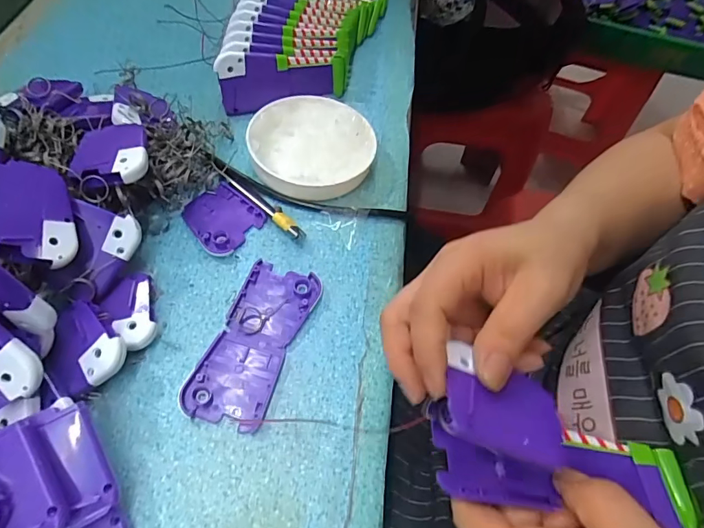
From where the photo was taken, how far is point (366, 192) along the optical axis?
0.38m

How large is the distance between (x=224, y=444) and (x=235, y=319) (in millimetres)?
80

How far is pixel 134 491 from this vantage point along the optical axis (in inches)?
9.48

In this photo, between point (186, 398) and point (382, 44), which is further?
point (382, 44)

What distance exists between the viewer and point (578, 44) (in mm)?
1012

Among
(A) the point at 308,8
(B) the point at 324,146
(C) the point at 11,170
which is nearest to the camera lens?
(C) the point at 11,170

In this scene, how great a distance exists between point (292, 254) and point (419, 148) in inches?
25.50

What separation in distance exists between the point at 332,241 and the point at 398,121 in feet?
0.52

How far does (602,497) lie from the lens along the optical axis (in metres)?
0.20

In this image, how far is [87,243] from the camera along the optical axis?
269 mm

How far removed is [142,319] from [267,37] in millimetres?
283

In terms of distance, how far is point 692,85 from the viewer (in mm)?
1081

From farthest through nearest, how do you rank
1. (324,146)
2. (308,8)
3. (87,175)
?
(308,8) > (324,146) > (87,175)

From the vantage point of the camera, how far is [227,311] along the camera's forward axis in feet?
1.00

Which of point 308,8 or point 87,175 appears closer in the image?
point 87,175

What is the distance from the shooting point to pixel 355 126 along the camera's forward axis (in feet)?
1.24

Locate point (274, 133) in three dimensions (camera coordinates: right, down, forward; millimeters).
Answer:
(-70, -114, 378)

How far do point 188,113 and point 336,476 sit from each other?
33.3 centimetres

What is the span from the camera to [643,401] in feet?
0.90

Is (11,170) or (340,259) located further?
(340,259)

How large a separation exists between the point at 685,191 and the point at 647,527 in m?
0.25

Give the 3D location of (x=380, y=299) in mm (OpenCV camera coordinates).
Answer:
(18, 26, 327)

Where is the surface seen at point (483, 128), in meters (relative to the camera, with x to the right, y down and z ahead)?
(0.245, -0.261, 0.879)
